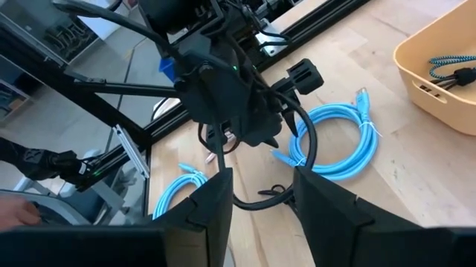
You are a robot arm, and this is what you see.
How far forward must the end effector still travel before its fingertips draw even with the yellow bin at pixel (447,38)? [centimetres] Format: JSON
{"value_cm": 25.1}

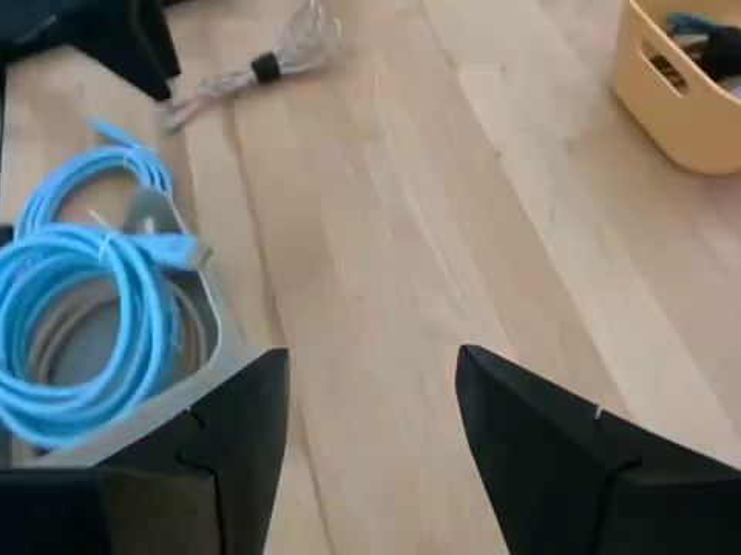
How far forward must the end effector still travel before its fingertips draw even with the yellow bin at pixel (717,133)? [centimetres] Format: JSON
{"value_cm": 21.0}

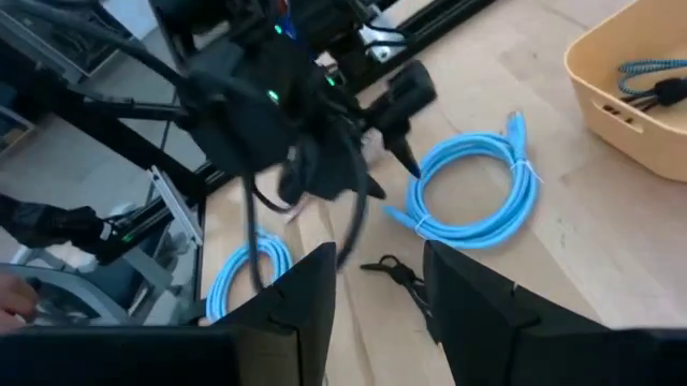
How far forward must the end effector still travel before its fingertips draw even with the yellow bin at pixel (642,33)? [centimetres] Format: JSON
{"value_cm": 23.7}

